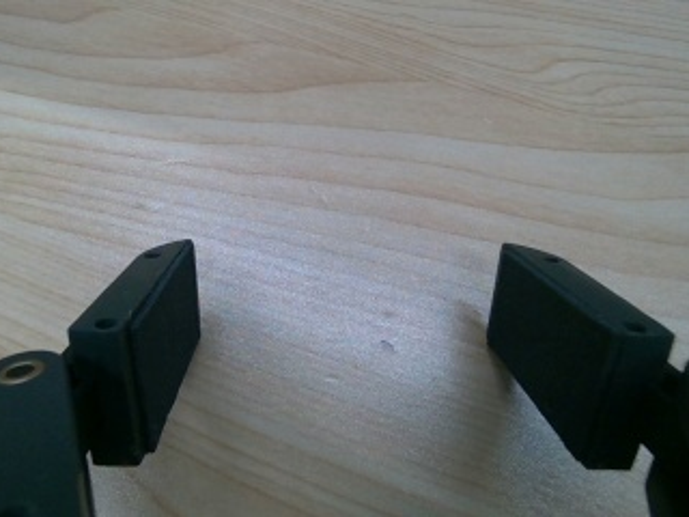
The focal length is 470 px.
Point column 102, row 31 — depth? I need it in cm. 14.8 centimetres.
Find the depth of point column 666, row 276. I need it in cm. I'd estimate 11.8 centimetres.
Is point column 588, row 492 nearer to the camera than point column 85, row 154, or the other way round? Going with point column 588, row 492.
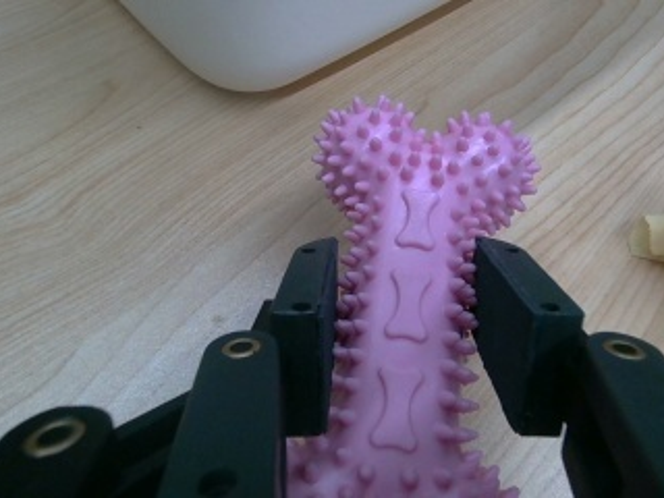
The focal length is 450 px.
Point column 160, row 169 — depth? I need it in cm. 17.0 centimetres.
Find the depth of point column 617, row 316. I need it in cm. I'd estimate 14.2 centimetres.
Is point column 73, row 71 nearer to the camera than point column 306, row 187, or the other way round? Going with point column 306, row 187.
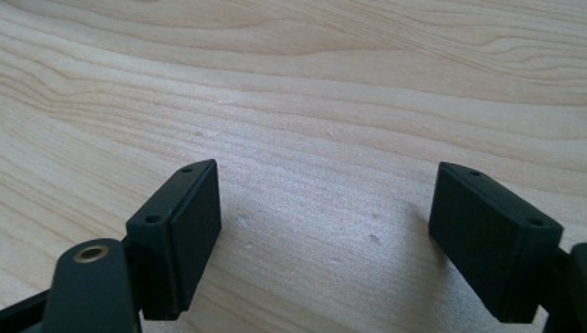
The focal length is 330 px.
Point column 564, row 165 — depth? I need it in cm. 11.4 centimetres.
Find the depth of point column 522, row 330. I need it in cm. I'd estimate 8.1 centimetres.
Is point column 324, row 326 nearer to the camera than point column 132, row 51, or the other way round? Going with point column 324, row 326.
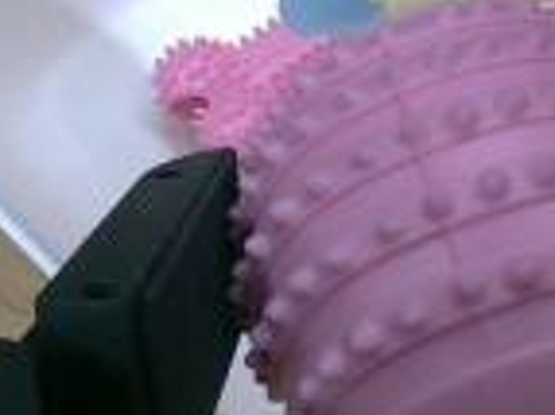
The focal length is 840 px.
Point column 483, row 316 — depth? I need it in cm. 7.4 centimetres.
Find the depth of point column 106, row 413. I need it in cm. I'd estimate 7.6 centimetres.
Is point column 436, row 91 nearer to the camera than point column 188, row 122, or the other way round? Going with point column 436, row 91.
